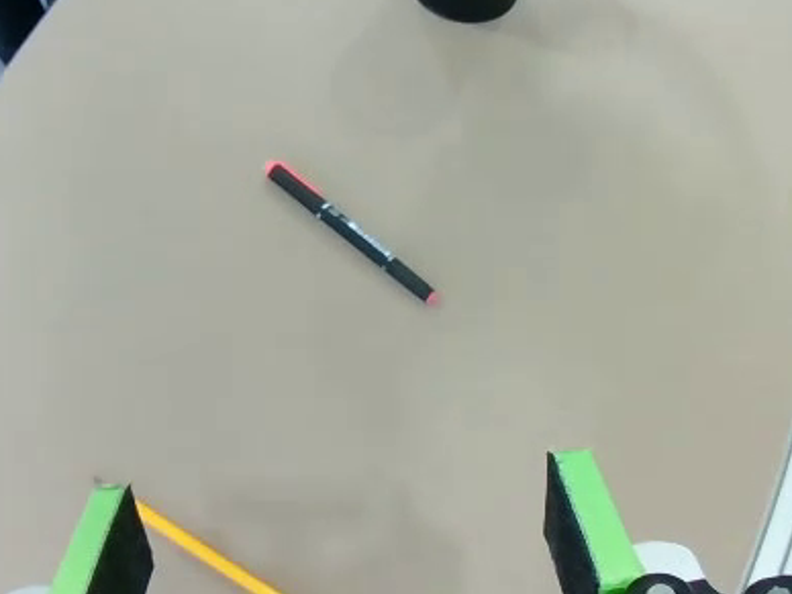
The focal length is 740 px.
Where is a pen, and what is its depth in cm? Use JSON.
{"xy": [278, 170], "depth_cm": 46.2}
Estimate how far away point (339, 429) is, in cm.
42.3
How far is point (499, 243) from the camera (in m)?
0.454
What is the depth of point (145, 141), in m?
0.483
